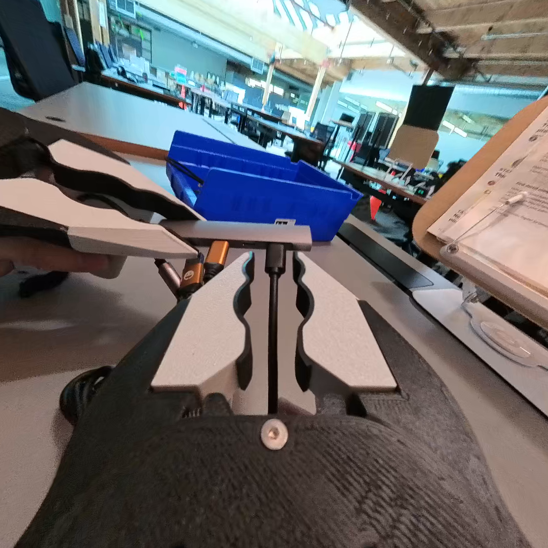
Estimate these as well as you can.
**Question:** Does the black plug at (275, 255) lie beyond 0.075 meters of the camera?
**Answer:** Yes.

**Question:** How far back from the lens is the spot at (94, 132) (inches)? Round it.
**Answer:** Maybe 20 inches.

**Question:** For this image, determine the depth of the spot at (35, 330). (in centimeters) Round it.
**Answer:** 17 centimeters.

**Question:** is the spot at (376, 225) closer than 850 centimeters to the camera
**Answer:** Yes.

